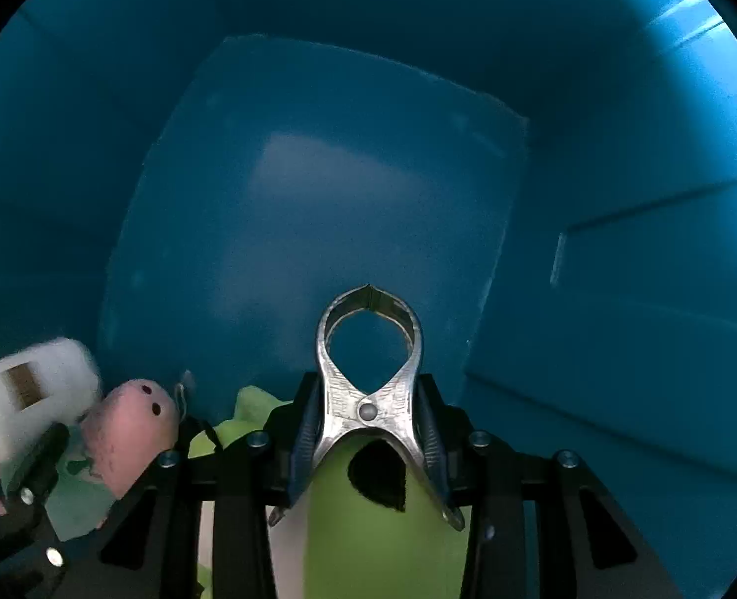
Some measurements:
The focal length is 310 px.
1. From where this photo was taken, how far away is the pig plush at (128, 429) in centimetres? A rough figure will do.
Around 14 centimeters
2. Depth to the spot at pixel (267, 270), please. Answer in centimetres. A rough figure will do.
Around 21 centimeters
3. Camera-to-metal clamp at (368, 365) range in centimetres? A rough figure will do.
Around 21 centimeters
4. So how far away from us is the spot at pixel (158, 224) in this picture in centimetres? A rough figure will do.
Around 20 centimeters
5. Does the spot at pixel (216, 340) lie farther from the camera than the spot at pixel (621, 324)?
Yes
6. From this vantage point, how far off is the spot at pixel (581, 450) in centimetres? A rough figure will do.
Around 9 centimeters
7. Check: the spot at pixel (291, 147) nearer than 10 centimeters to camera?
No
